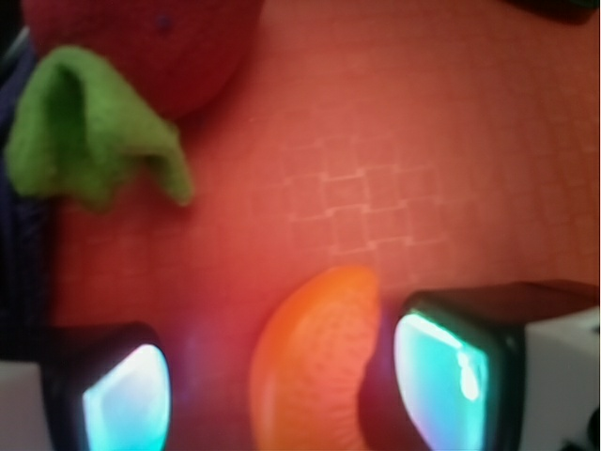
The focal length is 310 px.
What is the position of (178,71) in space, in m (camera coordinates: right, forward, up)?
(-0.016, 0.046, 0.024)

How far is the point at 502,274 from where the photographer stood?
66mm

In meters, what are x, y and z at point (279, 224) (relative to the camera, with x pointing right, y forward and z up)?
(-0.001, 0.068, 0.001)

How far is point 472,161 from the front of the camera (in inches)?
2.75

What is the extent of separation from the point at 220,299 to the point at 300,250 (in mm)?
20

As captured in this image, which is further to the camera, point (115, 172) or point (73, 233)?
point (73, 233)

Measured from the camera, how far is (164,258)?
0.067 metres

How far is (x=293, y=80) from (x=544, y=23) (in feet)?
0.244

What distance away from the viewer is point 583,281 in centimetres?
6.5

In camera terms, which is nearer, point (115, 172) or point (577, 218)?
point (115, 172)

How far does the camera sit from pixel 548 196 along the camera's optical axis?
0.068 m

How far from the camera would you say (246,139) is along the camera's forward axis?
0.232ft

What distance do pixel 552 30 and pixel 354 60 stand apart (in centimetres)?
6.0

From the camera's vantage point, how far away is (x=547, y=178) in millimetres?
69

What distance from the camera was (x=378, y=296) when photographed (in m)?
0.065
